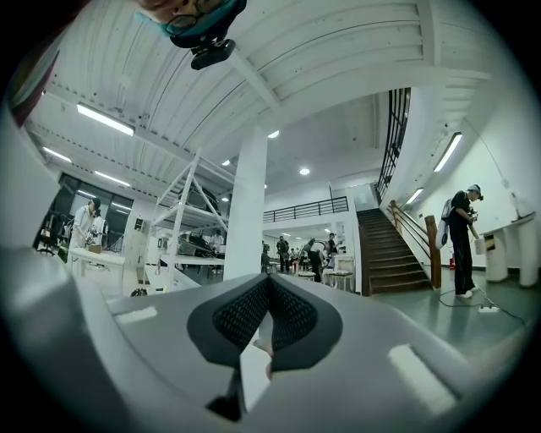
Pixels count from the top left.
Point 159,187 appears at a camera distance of 320 cm.
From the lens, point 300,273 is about 232 cm away.
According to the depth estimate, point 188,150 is 212 cm from the camera.
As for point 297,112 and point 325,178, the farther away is point 325,178.
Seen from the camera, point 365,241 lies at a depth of 202 cm.
